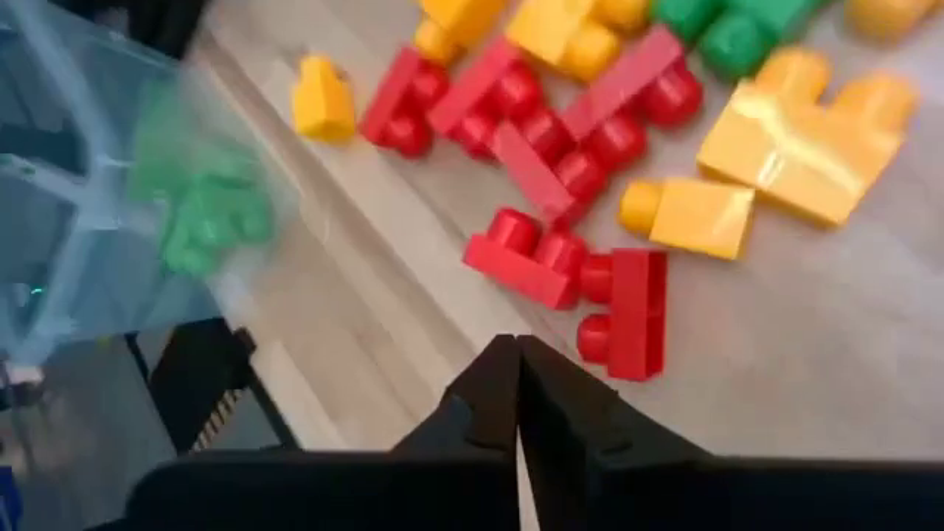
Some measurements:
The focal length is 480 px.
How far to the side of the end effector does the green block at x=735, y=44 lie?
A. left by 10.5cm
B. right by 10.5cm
B
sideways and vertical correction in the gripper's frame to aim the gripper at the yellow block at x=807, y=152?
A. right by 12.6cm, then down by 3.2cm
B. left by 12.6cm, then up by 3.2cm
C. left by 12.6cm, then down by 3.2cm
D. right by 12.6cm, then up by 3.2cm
D
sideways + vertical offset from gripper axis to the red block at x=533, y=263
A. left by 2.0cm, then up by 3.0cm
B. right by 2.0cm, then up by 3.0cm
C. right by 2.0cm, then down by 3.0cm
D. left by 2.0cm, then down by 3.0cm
C
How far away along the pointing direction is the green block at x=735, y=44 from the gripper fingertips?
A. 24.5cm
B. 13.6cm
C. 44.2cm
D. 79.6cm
B
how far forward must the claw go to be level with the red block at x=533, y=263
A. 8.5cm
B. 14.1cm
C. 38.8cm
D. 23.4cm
B
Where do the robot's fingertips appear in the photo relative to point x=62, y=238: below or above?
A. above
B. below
B
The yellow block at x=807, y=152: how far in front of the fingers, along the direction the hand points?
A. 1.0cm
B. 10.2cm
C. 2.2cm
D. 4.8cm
B
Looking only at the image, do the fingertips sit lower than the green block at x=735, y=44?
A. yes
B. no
A
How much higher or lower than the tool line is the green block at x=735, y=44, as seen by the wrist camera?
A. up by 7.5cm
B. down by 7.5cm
A
